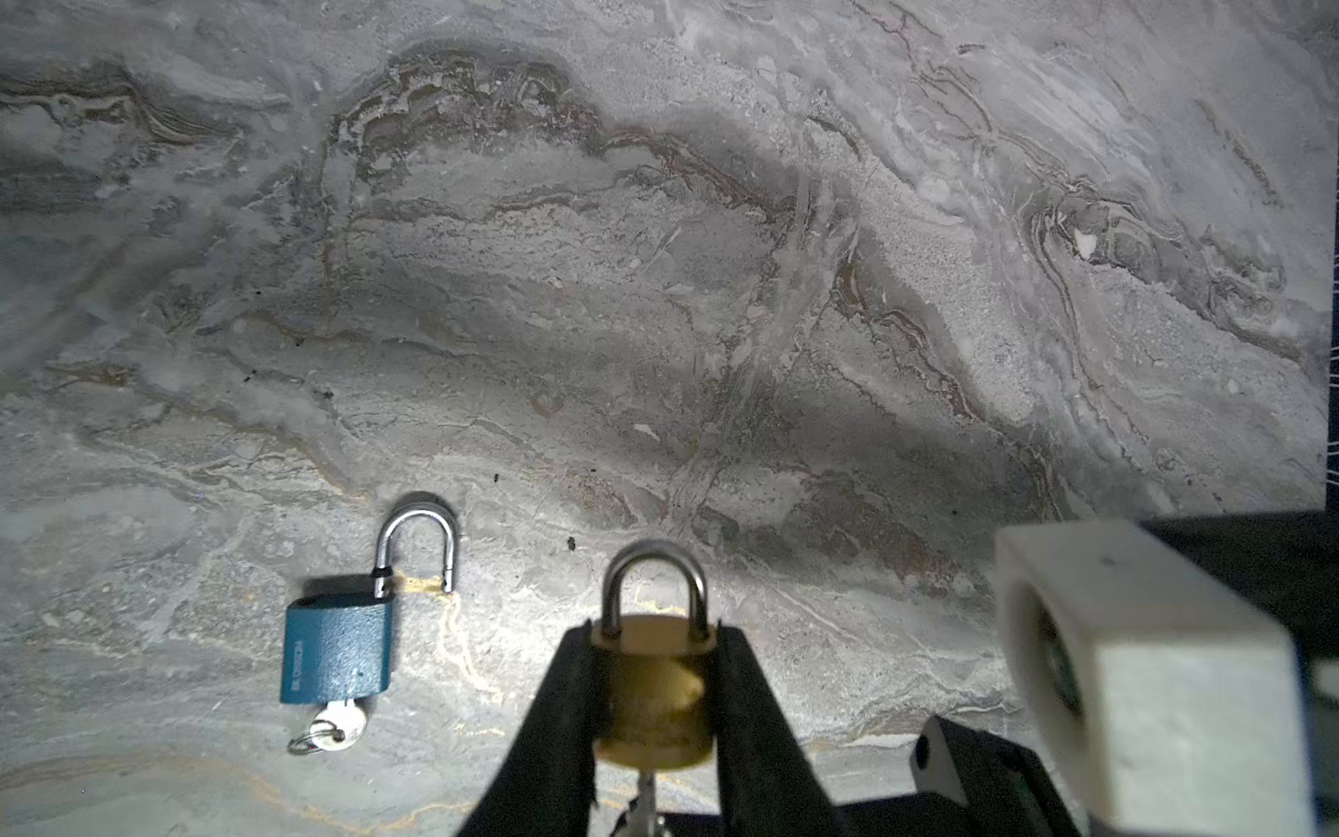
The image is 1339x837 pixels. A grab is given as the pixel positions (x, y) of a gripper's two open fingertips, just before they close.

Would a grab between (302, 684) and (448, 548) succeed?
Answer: No

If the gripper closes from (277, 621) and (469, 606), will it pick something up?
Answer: Yes

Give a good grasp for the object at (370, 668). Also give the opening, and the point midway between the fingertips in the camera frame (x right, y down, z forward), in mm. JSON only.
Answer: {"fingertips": [[244, 580], [450, 649]], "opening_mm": 83, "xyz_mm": [-127, 88, 195]}

